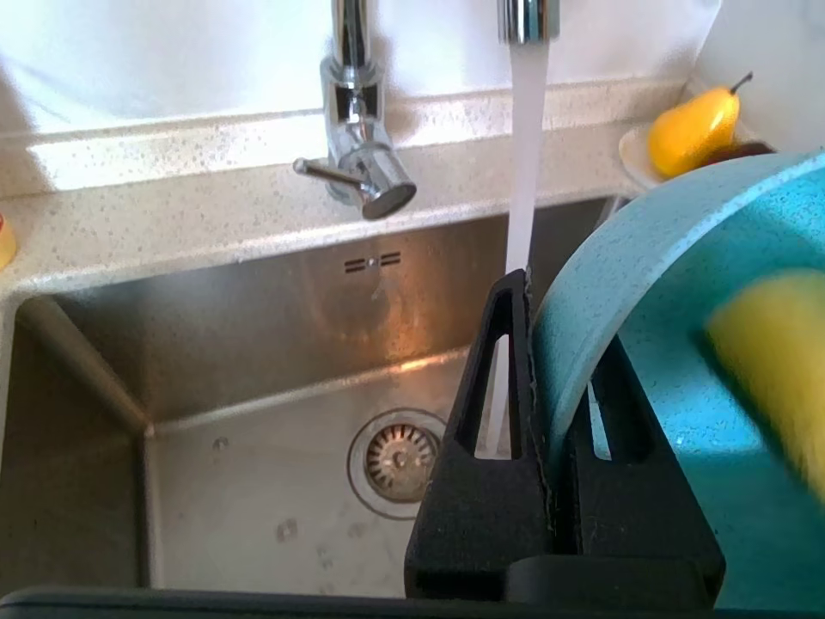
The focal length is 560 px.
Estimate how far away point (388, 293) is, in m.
0.520
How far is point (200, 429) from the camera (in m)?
0.548
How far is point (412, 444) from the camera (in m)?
0.568
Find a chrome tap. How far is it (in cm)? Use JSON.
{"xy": [364, 173], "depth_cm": 39.4}
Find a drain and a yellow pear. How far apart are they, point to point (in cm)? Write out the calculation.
Drain: pixel (395, 445), depth ≈ 56.4 cm
Yellow pear: pixel (693, 127), depth ≈ 50.6 cm
Difference in the image plane ≈ 41.3 cm
Depth difference = 56.4 - 50.6 = 5.8 cm
Total distance = √(difference in the image plane² + depth difference²) = √(41.3² + 5.8²) = 41.7 cm
